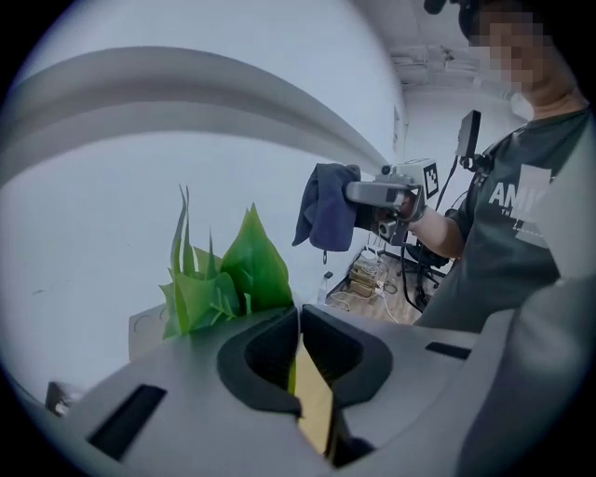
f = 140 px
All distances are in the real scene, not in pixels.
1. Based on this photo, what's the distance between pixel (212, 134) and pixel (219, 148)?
I get 4.9 cm.
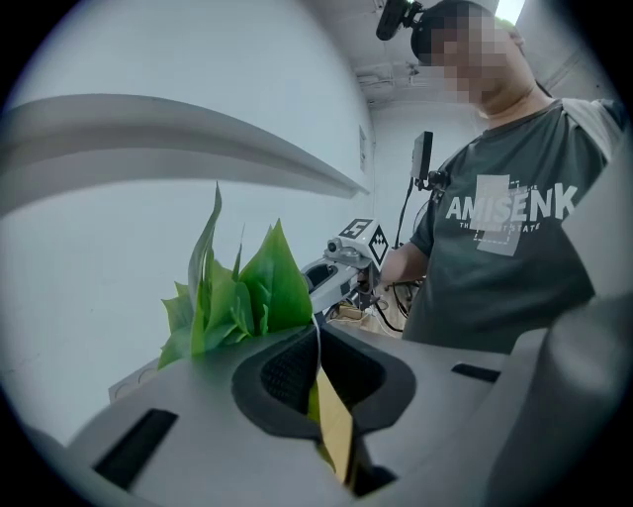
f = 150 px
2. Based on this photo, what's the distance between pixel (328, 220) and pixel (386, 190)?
I get 152.0 cm.
